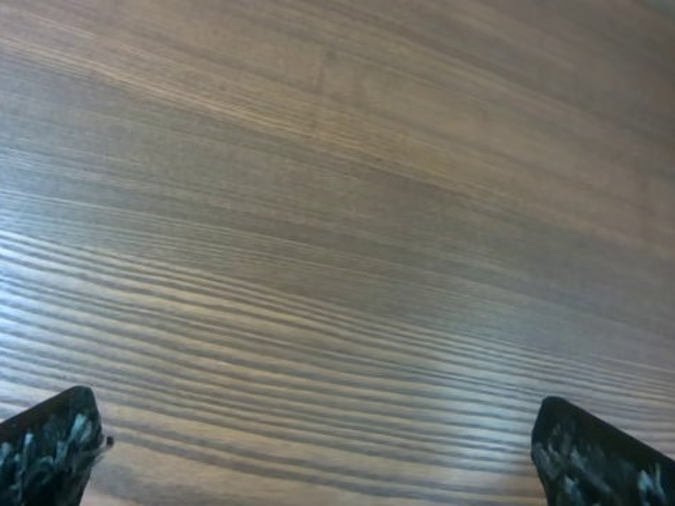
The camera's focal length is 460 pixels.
Of the spot at pixel (107,94) and the spot at pixel (551,219), the lower depth value goes to the spot at pixel (107,94).
The spot at pixel (634,146) appears at a camera distance of five hundred nineteen millimetres.
In this photo, of the spot at pixel (370,316) and the spot at pixel (231,390), the more distant one is the spot at pixel (370,316).
Along the camera's viewing axis, the spot at pixel (390,287) is three hundred forty-six millimetres out.
